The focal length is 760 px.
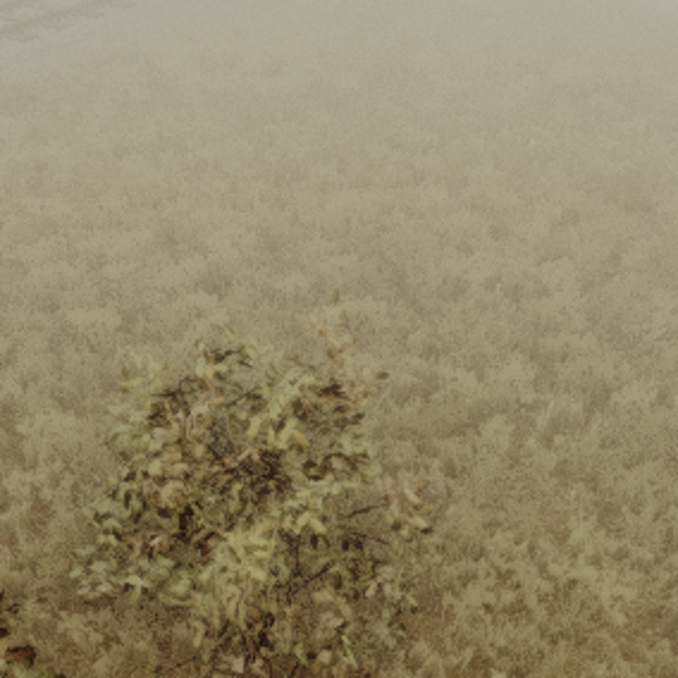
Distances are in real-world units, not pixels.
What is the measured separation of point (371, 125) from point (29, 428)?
9.60m

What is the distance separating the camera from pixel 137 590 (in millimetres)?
4298

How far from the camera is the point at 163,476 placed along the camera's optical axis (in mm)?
4415

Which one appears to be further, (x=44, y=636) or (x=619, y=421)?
(x=619, y=421)

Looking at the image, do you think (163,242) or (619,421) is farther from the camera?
(163,242)

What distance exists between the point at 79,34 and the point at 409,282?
11248mm

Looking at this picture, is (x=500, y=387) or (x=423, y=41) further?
(x=423, y=41)

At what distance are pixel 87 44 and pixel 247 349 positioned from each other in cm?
1399

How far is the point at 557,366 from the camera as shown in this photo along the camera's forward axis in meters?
7.88

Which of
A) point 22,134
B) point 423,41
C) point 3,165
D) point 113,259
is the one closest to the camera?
point 113,259

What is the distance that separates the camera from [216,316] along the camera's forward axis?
819cm

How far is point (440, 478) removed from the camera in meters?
6.74

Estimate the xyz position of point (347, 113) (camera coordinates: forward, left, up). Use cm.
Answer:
(1388, -6, 363)

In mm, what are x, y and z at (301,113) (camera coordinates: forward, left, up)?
(13971, 711, 3686)

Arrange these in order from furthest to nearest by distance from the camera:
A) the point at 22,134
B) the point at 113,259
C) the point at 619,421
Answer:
the point at 22,134 > the point at 113,259 > the point at 619,421

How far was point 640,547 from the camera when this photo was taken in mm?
6171

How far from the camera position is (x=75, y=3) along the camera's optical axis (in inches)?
738

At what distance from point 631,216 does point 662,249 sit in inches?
51.7

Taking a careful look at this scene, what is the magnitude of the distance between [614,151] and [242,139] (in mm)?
5690

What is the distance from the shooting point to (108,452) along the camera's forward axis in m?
6.43

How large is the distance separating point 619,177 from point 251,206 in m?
5.01

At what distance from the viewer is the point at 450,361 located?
25.9 ft

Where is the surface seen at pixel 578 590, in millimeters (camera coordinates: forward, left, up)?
(5241, -1651, -1767)
